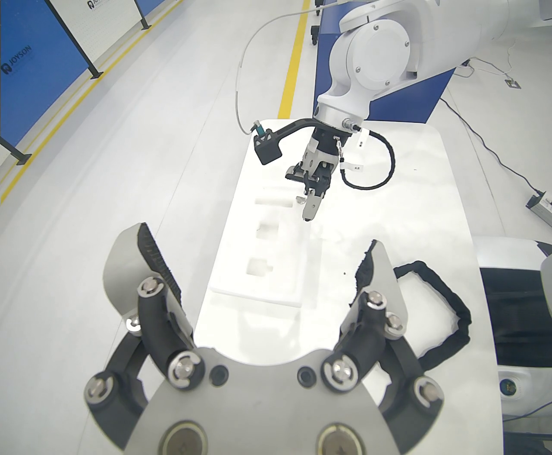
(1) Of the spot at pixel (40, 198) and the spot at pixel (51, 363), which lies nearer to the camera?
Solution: spot at pixel (51, 363)
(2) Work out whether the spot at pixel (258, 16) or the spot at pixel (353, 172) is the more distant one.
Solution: spot at pixel (258, 16)
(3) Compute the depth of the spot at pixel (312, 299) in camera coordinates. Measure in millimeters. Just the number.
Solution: 436
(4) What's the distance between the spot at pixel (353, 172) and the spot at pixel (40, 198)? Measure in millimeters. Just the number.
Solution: 2368
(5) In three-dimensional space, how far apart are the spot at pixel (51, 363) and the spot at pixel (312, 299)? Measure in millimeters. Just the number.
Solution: 1493
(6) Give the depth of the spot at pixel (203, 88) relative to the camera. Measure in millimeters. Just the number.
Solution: 2003
